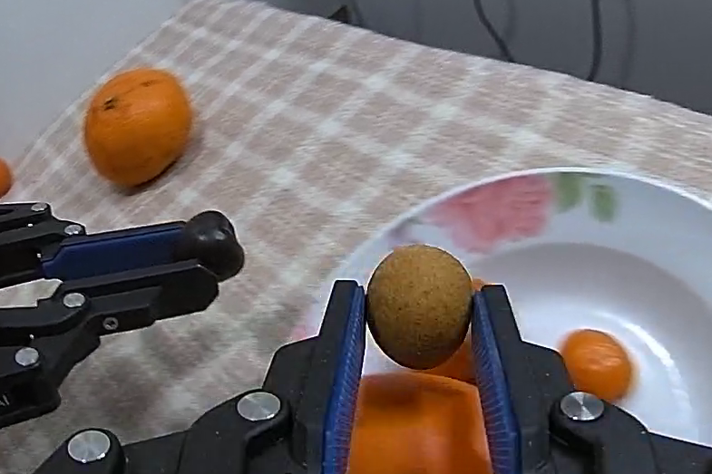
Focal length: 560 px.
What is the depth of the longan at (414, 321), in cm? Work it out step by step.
Real size ≈ 2.7 cm
Opposite edges: (405, 366), (430, 245)
Apparent size = √((430 − 405)² + (366 − 245)²) = 124 px
Distance = focal length × real size / apparent size = 560 × 2.7 / 124 = 12.2 cm
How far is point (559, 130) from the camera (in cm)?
26.3
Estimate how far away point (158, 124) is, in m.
0.293
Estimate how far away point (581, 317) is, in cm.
18.9
